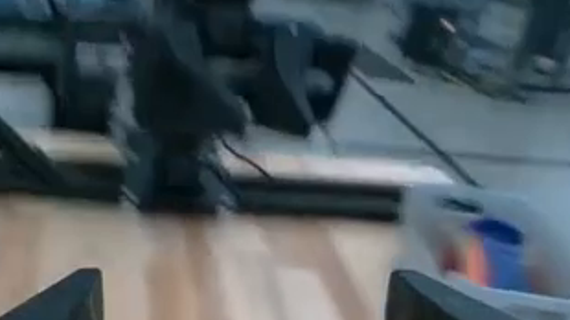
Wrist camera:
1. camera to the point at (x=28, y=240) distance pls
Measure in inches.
22.2 in
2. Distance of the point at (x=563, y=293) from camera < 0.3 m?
nope
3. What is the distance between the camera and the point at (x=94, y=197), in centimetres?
65.7 cm
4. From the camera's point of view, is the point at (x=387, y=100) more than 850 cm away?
nope
